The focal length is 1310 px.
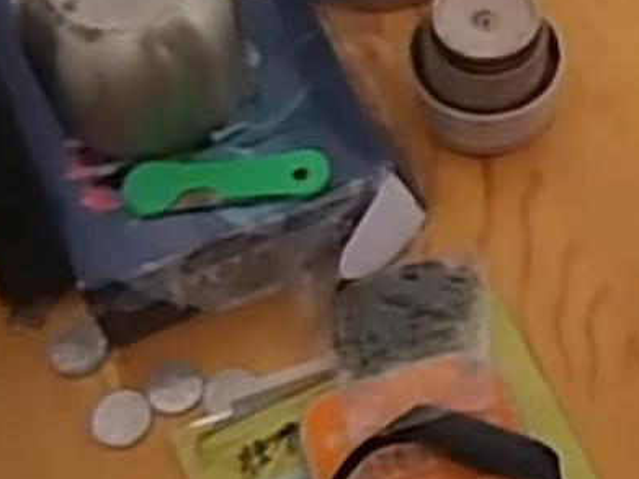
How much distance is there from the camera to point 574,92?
1.545ft

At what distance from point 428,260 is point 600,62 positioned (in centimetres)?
10.7

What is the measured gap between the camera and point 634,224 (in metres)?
0.438

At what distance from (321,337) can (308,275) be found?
2.6 cm

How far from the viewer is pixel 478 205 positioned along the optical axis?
45.2 centimetres

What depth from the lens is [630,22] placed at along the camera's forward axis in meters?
0.483

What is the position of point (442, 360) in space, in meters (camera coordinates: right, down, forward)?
(0.038, 0.037, 0.401)

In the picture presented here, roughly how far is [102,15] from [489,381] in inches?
6.06

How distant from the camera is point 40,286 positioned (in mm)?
461

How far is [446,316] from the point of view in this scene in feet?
1.357

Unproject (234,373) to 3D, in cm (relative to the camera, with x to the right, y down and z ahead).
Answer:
(-2.6, 4.3, 43.0)

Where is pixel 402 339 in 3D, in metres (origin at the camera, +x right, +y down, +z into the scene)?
(0.026, 0.031, 0.411)

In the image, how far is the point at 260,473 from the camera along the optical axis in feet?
1.358

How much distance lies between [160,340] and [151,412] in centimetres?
2.6

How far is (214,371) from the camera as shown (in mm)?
440

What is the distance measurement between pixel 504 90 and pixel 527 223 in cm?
4.7

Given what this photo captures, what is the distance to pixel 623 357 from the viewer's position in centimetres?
41.9
